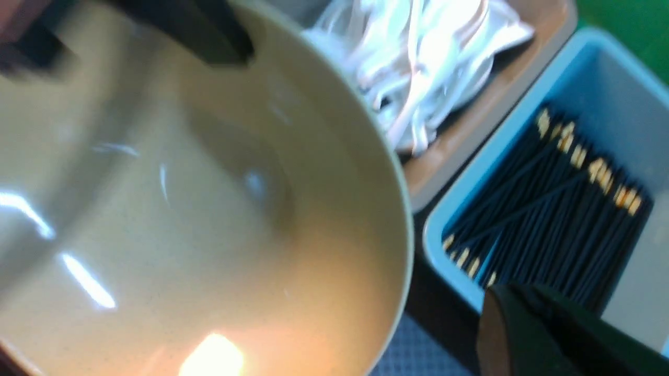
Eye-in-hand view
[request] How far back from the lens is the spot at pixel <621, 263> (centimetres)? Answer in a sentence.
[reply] The estimated depth of the spot at pixel <621, 263> from the camera is 50.8 cm.
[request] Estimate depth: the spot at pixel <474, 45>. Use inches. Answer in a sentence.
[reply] From the viewpoint of this photo, the spot at pixel <474, 45> is 18.3 in away.
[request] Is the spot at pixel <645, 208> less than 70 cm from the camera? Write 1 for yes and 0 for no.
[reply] 1
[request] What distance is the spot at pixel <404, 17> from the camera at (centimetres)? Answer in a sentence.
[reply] The spot at pixel <404, 17> is at a depth of 44.3 cm.
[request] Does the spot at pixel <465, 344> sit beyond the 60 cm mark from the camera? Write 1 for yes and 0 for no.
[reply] 0
